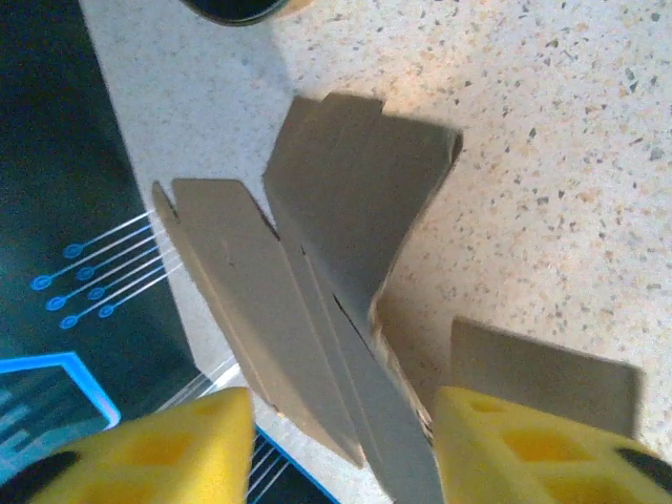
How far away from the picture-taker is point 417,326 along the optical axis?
0.262m

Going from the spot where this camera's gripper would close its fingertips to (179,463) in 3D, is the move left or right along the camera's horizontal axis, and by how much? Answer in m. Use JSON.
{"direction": "left", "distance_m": 0.026}

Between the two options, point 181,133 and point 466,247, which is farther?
point 181,133

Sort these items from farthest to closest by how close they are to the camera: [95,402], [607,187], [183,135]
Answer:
[95,402] → [183,135] → [607,187]

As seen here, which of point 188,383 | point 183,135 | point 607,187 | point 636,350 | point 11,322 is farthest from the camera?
point 188,383

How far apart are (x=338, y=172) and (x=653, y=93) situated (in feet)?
0.470

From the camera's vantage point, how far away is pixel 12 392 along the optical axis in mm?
458

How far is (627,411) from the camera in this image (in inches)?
7.42

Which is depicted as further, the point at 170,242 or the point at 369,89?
the point at 170,242

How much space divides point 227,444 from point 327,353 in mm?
301

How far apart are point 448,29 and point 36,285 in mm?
447

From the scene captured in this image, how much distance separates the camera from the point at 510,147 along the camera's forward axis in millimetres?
162

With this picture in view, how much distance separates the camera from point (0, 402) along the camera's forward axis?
1.492ft

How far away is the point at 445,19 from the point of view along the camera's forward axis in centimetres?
15.1

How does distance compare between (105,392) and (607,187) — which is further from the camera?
(105,392)

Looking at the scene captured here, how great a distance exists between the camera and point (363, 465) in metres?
0.467

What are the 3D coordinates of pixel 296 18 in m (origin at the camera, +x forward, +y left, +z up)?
(0.193, 0.019, 0.112)

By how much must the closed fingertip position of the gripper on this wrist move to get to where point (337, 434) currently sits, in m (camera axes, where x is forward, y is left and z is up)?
(0.373, 0.001, -0.168)

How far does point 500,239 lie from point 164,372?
637 mm

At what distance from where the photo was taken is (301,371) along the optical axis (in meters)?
0.432

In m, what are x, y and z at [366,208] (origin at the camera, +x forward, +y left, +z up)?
(0.230, -0.016, 0.027)

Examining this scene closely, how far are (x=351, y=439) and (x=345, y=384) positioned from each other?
108mm

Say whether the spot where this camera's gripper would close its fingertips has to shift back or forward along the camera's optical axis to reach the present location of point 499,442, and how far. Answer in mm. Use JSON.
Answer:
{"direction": "back", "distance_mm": 27}

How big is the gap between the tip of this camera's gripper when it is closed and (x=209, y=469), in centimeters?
3.4

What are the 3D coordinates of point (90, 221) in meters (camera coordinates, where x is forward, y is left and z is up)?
(0.420, 0.254, 0.036)

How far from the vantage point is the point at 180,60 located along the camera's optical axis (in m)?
0.270

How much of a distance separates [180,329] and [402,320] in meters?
0.483
